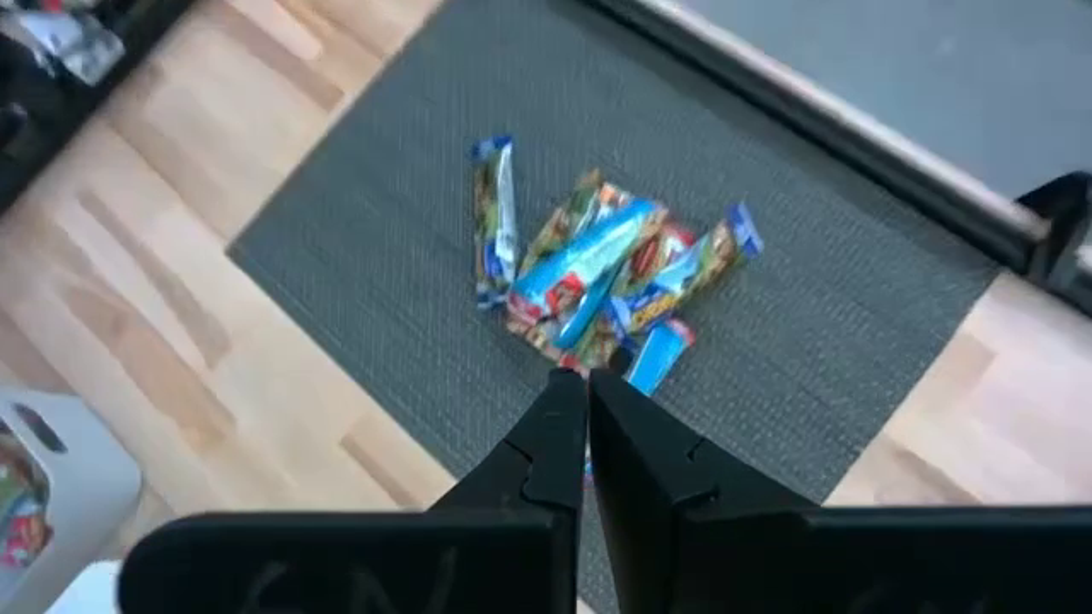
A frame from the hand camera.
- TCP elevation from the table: 0.30 meters
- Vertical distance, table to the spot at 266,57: 0.00 meters
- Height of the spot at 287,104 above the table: 0.00 meters
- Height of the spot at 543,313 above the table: 0.04 meters
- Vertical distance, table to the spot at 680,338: 0.02 meters
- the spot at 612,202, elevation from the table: 0.02 meters
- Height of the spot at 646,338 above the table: 0.03 meters
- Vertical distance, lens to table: 0.41 meters
